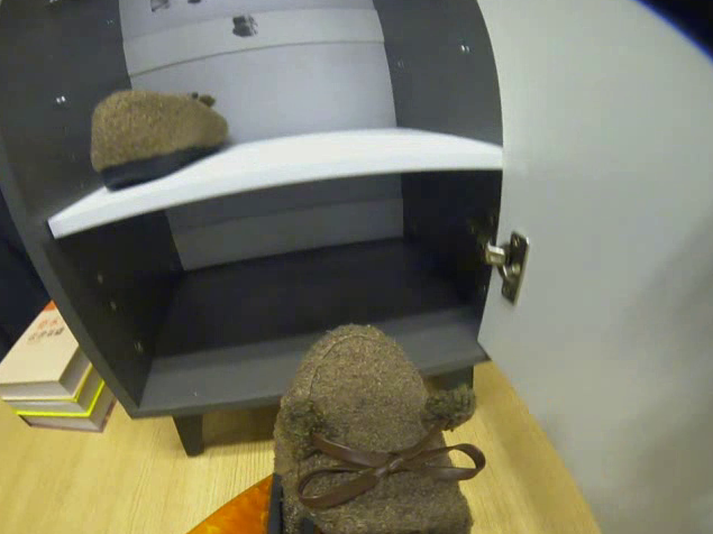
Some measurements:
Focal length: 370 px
<question>Quick one: the open cabinet at (x=255, y=248) or the wooden table at (x=64, y=495), which is farther out from the camera? Tell me briefly.</question>
<answer>The open cabinet, I'd say.</answer>
<question>What depth would a depth sensor at the camera report for pixel (x=198, y=358)? Answer in cm. Answer in a sentence.</question>
<answer>It's 30.9cm away.</answer>
<question>How far is the open cabinet at (x=255, y=248) away from the wooden table at (x=64, y=495)? Answer in cm. Answer in a sentence.</question>
<answer>My estimate is 45.4cm.</answer>
<question>From this vantage point, how far off is pixel (x=2, y=152)? Answer in cm. Answer in a sentence.</question>
<answer>The camera is 13.9cm from pixel (x=2, y=152).</answer>
<question>Which is further into the scene, pixel (x=335, y=158) or pixel (x=162, y=485)? Tell me briefly.</question>
<answer>Farther: pixel (x=162, y=485)</answer>
<question>how far away is pixel (x=560, y=441) from the camera in this shot
Answer in cm. Answer in a sentence.</question>
<answer>It's roughly 19.8cm from the lens.</answer>
<question>From pixel (x=67, y=401), how far is pixel (x=2, y=152)? Answer in cm. Tell me briefly.</question>
<answer>About 33.7cm apart.</answer>
<question>What's the camera depth reading for pixel (x=565, y=309)? Answer in cm. Tell me briefly.</question>
<answer>About 20.3cm.</answer>
